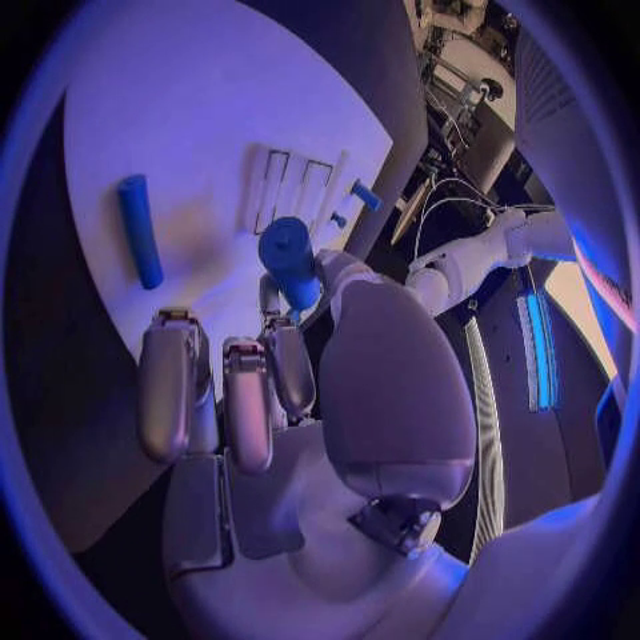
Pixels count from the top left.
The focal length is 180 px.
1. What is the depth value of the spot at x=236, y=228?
Approx. 5 inches.
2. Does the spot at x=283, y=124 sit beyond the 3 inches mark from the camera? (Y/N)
Y.
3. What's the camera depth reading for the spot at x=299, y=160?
Approx. 5 inches.
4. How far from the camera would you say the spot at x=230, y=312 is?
Approx. 7 inches.
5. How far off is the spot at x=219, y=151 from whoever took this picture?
Approx. 3 inches.
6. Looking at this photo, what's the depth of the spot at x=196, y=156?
Approx. 3 inches.
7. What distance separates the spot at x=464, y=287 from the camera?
Approx. 12 inches.
